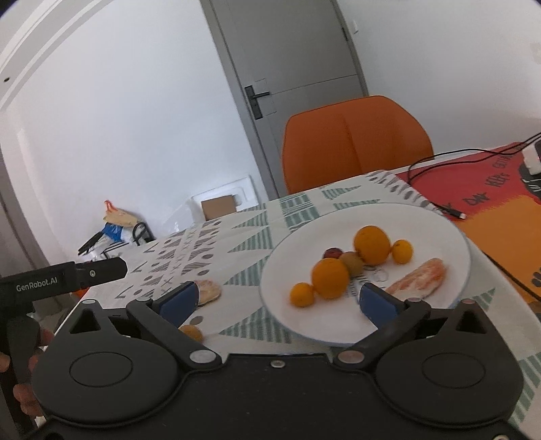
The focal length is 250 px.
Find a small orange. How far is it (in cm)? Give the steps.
Pixel: (329, 274)
Endpoints: (316, 291), (344, 264)
Apparent size = √((344 − 316)² + (291 − 264)²) = 39 px
Physical size ≈ 3.6 cm
Depth = focal length × physical size / apparent size = 250 × 3.6 / 39 = 23.1 cm
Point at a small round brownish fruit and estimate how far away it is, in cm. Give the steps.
Pixel: (352, 260)
Endpoints: (345, 252), (360, 274)
Apparent size = √((360 − 345)² + (274 − 252)²) = 27 px
Physical size ≈ 2.7 cm
Depth = focal length × physical size / apparent size = 250 × 2.7 / 27 = 25.0 cm
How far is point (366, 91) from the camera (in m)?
1.475
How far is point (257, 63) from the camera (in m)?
1.403
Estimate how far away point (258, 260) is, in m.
0.343
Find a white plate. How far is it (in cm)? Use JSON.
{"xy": [338, 323], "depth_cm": 20.5}
